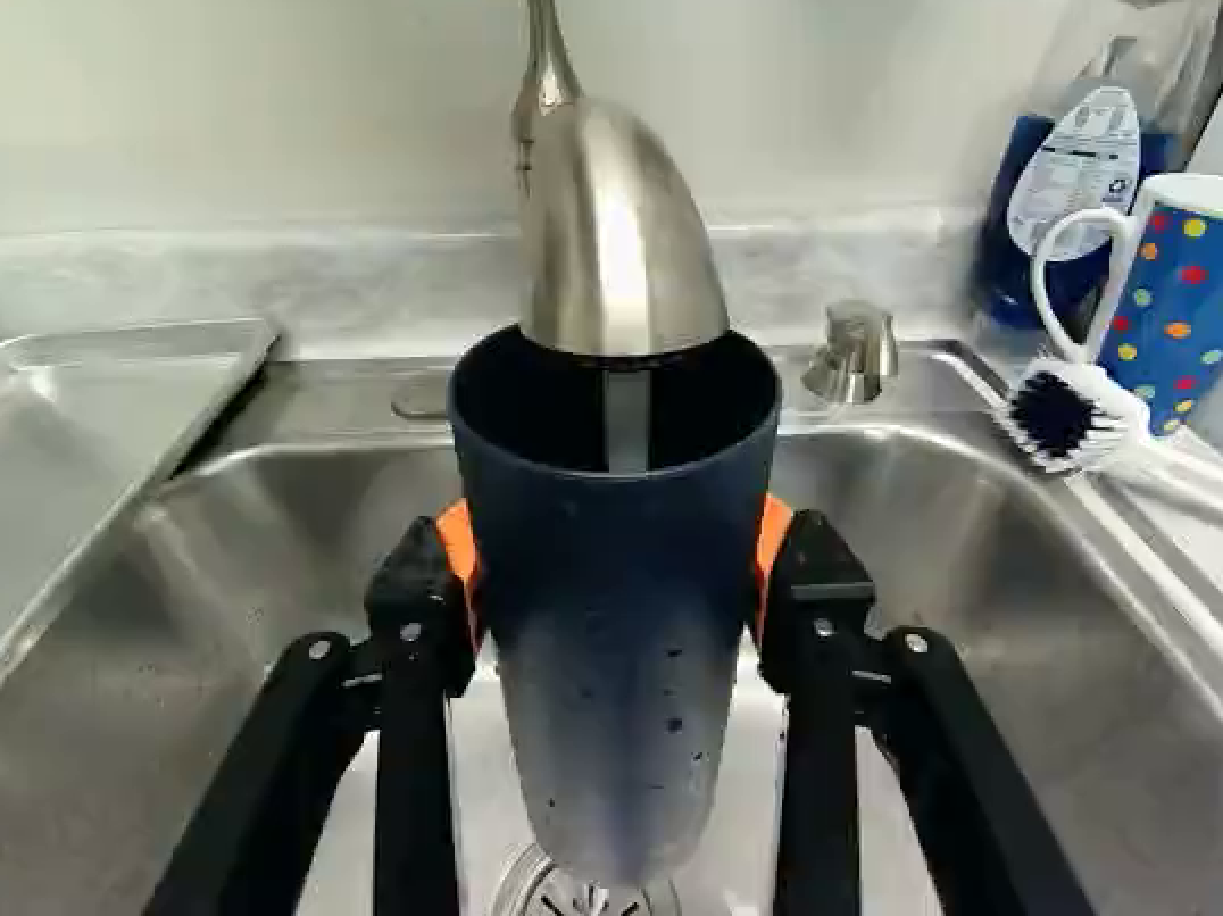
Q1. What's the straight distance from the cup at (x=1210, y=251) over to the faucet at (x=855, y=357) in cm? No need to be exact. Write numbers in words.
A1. eighteen centimetres

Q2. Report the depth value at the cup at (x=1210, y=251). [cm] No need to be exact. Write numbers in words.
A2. twenty-seven centimetres

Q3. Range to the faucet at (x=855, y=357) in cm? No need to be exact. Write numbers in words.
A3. thirty-six centimetres

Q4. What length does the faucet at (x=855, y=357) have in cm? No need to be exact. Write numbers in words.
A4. seven centimetres

